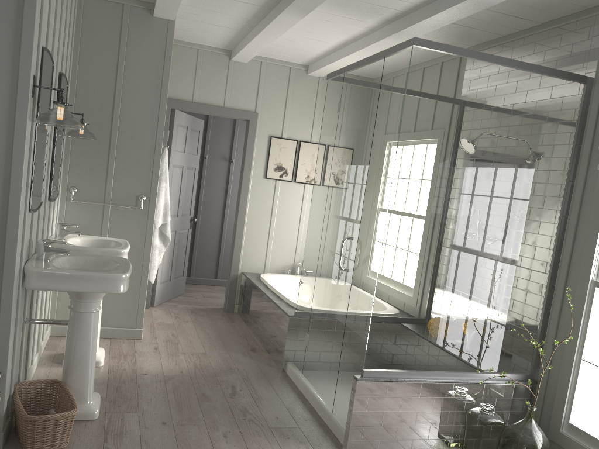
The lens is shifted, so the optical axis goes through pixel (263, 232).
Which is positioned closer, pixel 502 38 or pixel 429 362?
pixel 429 362

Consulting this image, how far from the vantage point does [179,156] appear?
5607mm

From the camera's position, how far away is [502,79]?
2958 mm

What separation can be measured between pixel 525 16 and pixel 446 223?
1575 mm

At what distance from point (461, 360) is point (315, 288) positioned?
1.11 m

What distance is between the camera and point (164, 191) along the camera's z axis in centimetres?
447

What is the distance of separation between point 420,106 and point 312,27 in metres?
1.77

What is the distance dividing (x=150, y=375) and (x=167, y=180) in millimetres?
1655

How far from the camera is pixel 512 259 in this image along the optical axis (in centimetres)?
314

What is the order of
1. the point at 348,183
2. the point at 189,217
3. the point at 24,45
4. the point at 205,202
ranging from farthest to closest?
the point at 205,202 → the point at 189,217 → the point at 348,183 → the point at 24,45

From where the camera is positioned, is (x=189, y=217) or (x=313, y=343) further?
(x=189, y=217)

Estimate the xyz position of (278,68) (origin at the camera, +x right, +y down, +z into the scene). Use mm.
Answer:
(167, -1758, 5522)

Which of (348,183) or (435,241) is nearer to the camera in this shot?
(435,241)

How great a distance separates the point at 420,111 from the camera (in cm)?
285

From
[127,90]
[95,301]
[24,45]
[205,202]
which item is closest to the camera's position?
[24,45]

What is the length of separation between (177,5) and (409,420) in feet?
10.6

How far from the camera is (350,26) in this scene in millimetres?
4071

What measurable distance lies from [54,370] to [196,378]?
0.99 m

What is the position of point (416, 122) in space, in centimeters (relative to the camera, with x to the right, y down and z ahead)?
(84, -61, 285)

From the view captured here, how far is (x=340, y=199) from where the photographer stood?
3507mm

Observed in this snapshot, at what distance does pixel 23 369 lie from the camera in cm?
313

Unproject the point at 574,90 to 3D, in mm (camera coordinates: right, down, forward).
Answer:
(1867, -849, 3098)

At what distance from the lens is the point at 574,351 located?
3.01 metres
